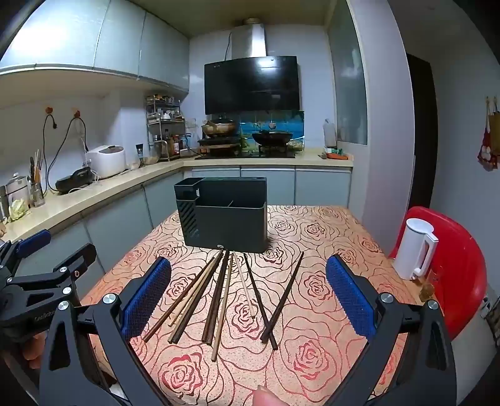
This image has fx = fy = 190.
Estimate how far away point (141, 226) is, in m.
0.940
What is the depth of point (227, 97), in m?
1.502
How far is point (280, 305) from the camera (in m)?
0.281
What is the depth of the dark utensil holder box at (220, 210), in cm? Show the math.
Real size ≈ 16.8 cm
Endpoints: (220, 177), (220, 248)
Size in pixels = 248 − 177 = 71 px
Depth = focal length × real size / size in pixels = 190 × 16.8 / 71 = 45.0 cm
